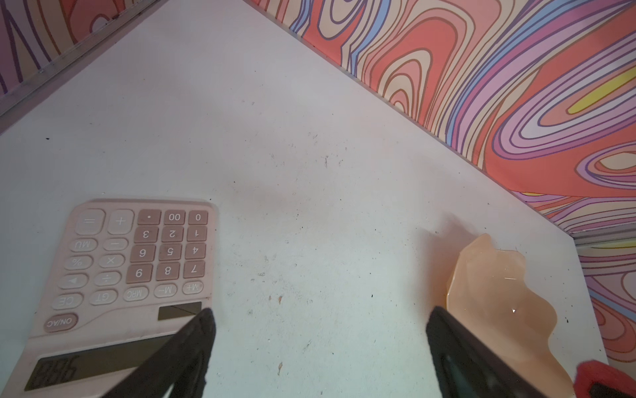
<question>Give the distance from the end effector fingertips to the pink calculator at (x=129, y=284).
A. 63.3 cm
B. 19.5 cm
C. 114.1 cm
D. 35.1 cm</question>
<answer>B</answer>
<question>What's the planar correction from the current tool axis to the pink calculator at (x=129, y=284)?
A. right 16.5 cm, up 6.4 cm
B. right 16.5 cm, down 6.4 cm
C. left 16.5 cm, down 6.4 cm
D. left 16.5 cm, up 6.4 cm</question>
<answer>C</answer>
